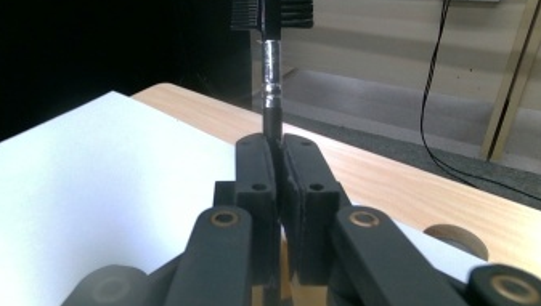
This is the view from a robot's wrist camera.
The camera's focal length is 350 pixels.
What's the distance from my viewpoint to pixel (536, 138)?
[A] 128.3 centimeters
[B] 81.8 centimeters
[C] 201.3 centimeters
[A] 128.3 centimeters

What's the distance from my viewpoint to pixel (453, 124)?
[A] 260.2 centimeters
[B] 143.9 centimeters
[B] 143.9 centimeters

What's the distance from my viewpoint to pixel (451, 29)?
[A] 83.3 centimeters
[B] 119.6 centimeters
[B] 119.6 centimeters

